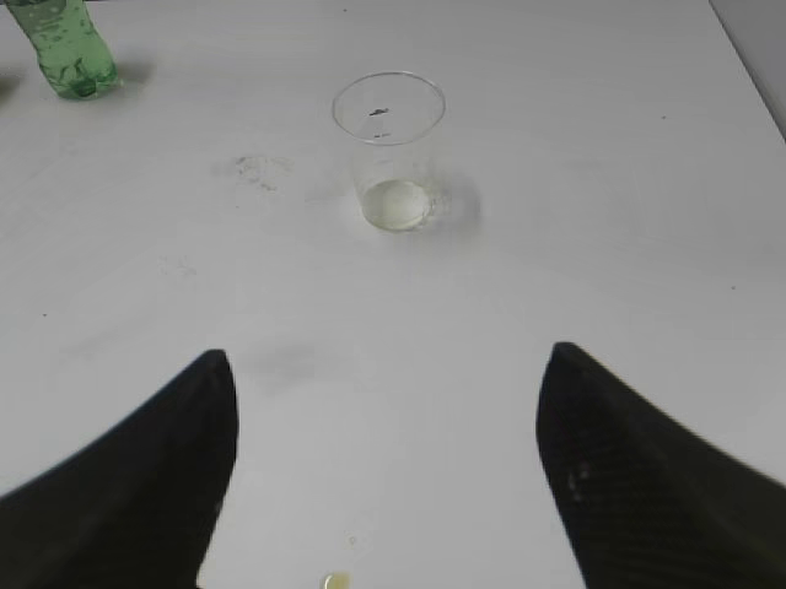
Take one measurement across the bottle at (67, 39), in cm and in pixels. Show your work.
Real size ≈ 5.2 cm
Edges: (38, 55), (92, 27)
Size in pixels = √((92 - 38)² + (55 - 27)²) = 61 px
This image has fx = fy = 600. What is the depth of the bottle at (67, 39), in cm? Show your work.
Distance = focal length × real size / size in pixels = 600 × 5.2 / 61 = 51.1 cm
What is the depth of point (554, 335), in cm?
37.7
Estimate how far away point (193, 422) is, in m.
0.095
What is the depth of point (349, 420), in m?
0.351
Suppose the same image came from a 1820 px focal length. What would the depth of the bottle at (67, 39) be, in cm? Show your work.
Distance = focal length × real size / size in pixels = 1820 × 5.2 / 61 = 155.1 cm
